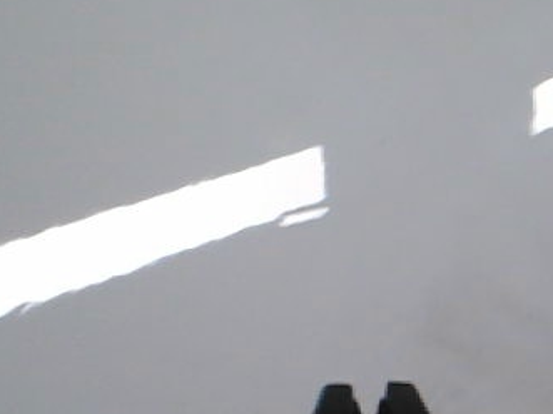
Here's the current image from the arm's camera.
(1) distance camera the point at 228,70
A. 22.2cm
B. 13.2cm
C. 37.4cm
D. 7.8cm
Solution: C
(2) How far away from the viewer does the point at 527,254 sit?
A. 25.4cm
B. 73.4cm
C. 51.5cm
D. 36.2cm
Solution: D
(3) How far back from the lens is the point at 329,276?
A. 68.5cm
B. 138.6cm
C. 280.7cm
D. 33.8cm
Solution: D
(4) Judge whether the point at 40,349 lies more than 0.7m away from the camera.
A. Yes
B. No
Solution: B
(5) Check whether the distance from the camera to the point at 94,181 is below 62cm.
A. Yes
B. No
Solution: A
